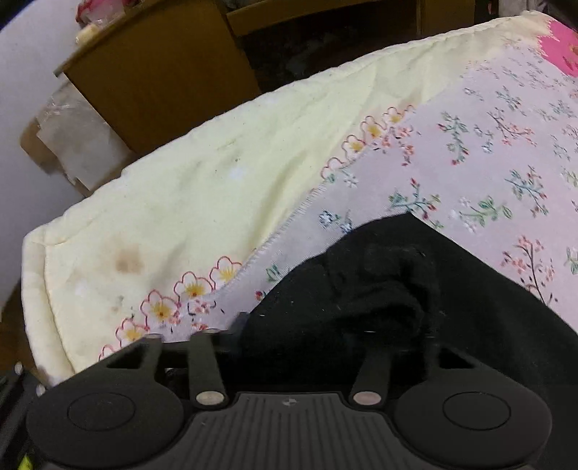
Measured from the camera, the floral quilt at <487, 162> is 16 cm away.
distance from the floral quilt at <487, 162> to the spot at <443, 226> is roughly 8 cm
The depth of the spot at <417, 58> is 22 cm.
The estimated distance from the spot at <417, 58> to the spot at <434, 175> is 18 cm.
From where the picture was taken, the spot at <346, 216> is about 17 cm away.
The spot at <291, 239> and the spot at <224, 87> sit about 56 cm from each other.
The estimated depth of the spot at <224, 87> from the camera is 55 cm.
